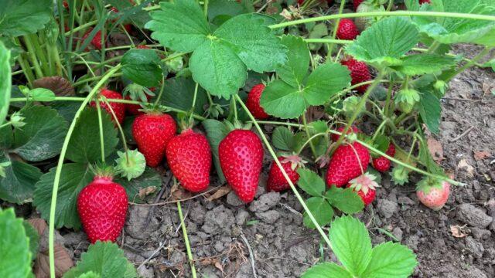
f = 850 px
In the real world, how wide is the ripe red strawberry seen at (241, 162)? No need to be exact.
0.03 m.
how long the strawberry stem seen at (284, 171) in real life
a: 0.27 m
b: 0.12 m
b
will need to grip the strawberry calyx seen at (364, 183), how wide is it
No need to be exact.
0.02 m.
Distance from the ripe red strawberry seen at (241, 162) to the strawberry calyx seen at (364, 183)?
a: 0.09 m
b: 0.28 m
c: 0.16 m
a
How long is the green strawberry leaf seen at (305, 95) from one end to the other?
a: 0.06 m
b: 0.03 m
a
